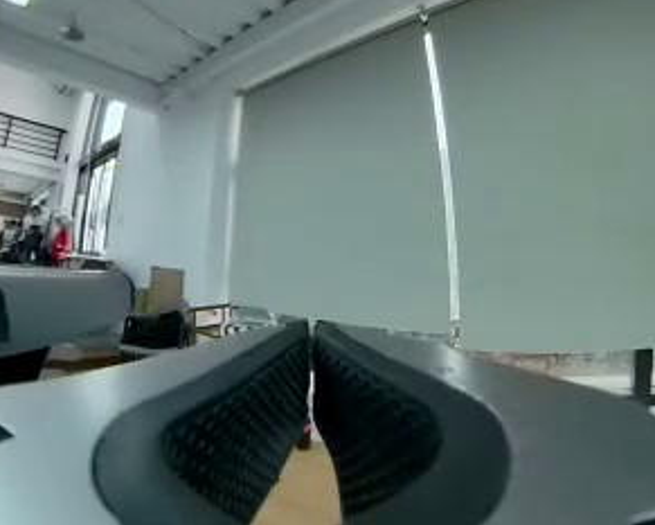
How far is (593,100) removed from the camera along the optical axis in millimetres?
1347

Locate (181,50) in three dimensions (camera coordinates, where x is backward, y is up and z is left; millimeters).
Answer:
(-2722, 2016, 1472)

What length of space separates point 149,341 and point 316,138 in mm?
2053

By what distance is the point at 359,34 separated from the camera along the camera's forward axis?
2077 mm

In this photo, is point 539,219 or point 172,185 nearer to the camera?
point 539,219

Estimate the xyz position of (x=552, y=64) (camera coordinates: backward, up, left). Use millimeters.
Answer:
(-1433, 973, -1247)

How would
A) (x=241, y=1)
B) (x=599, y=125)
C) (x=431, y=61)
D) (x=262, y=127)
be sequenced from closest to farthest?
(x=599, y=125), (x=431, y=61), (x=241, y=1), (x=262, y=127)

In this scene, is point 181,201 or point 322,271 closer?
point 322,271

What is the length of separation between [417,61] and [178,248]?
267.4cm

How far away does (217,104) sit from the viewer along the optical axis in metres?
2.852

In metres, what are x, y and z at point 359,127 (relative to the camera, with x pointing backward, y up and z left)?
(-2.176, 0.903, -0.225)

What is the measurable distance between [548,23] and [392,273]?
172.3 cm

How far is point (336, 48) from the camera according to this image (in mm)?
2249

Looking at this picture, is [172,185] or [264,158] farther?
[172,185]

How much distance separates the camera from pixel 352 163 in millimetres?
2220

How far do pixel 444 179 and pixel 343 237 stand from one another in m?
0.763

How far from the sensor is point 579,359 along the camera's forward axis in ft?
5.343

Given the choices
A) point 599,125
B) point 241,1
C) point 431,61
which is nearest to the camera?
point 599,125

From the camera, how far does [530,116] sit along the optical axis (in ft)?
5.084

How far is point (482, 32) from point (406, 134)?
31.40 inches

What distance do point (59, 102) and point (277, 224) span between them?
7.831 metres

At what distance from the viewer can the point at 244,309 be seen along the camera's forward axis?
220.6cm

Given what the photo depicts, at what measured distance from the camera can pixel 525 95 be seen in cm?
154.5
